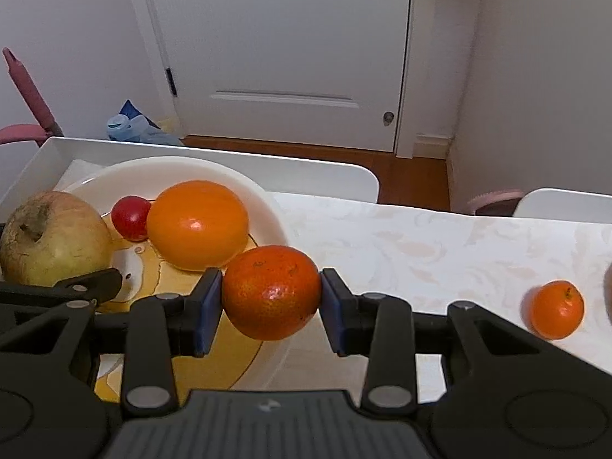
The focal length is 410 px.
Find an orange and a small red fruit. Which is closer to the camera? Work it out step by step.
Orange: at (196, 223), depth ≈ 22.5 cm
Small red fruit: at (129, 213), depth ≈ 26.1 cm
Compare the depths: 22.5 < 26.1
Answer: orange
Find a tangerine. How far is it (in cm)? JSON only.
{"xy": [557, 305], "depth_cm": 18.7}
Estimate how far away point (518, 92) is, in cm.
66.5
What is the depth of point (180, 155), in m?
0.289
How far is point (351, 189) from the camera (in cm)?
27.4
